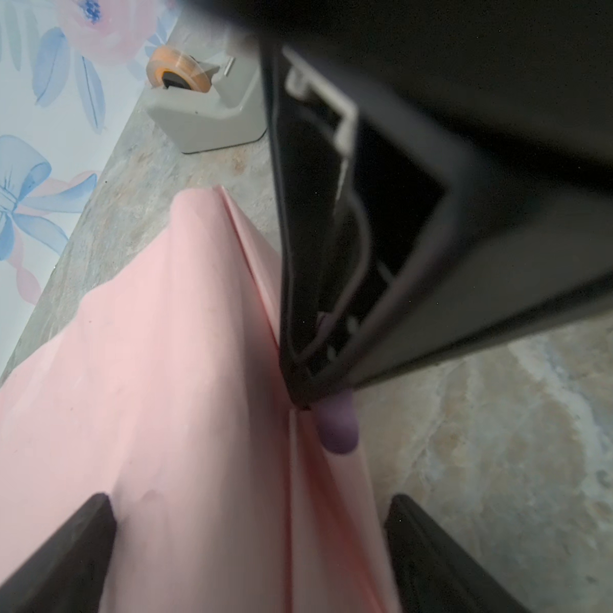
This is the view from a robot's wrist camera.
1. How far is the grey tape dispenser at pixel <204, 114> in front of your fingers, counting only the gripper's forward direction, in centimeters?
Looks like 21.7 cm.
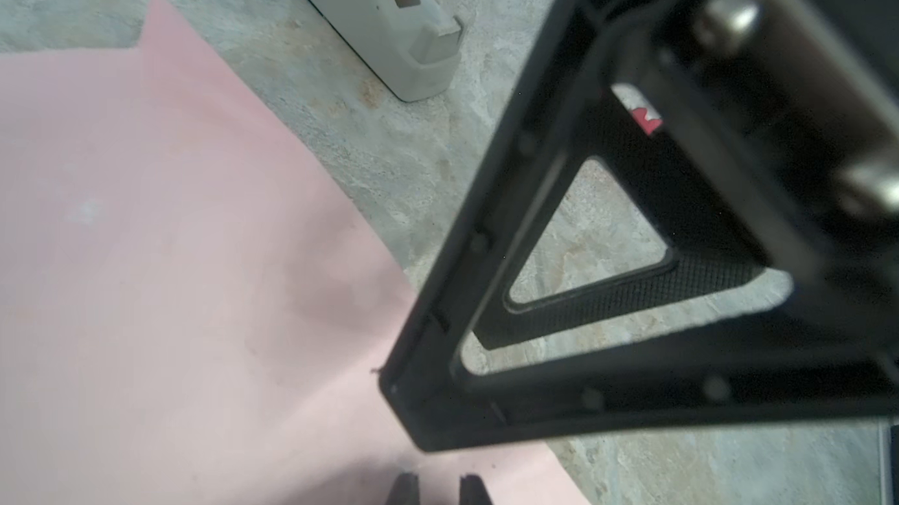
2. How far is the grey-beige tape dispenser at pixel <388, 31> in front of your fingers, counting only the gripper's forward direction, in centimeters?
Looks like 21.7 cm.
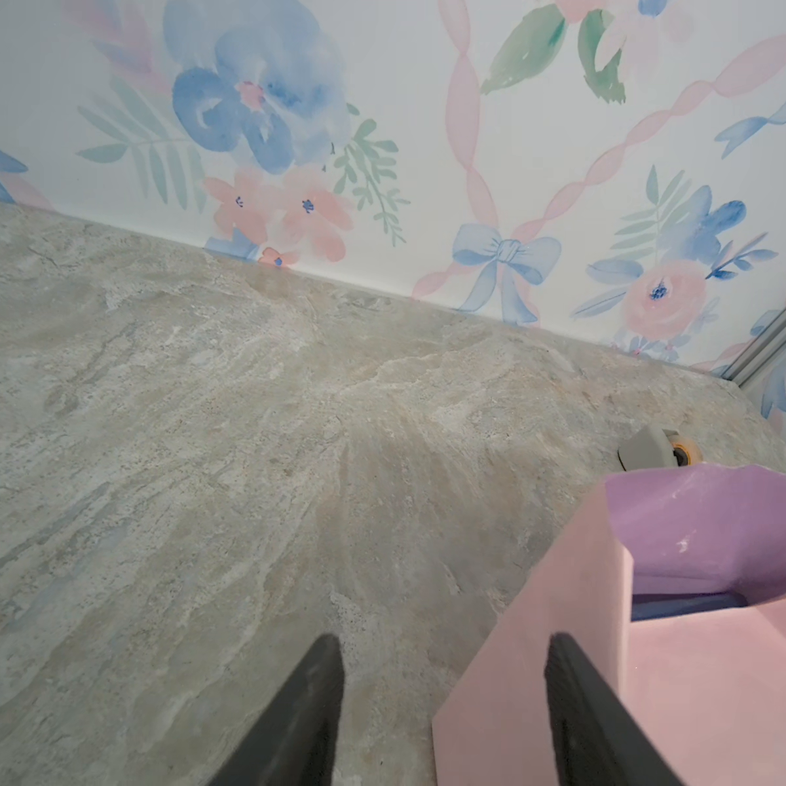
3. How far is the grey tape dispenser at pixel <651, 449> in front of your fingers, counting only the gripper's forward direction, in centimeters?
Looks like 31.2 cm.
